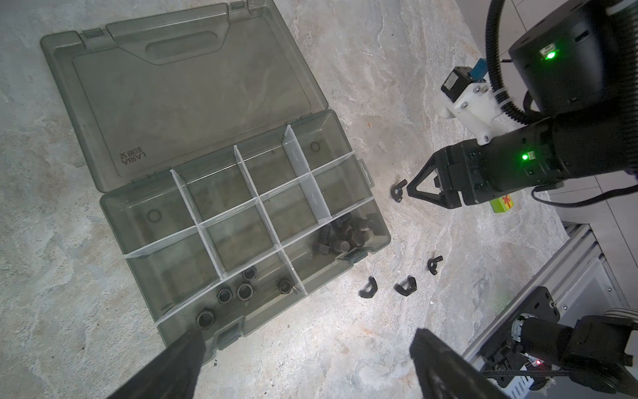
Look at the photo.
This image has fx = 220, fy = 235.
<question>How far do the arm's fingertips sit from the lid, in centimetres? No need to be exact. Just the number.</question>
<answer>35</answer>
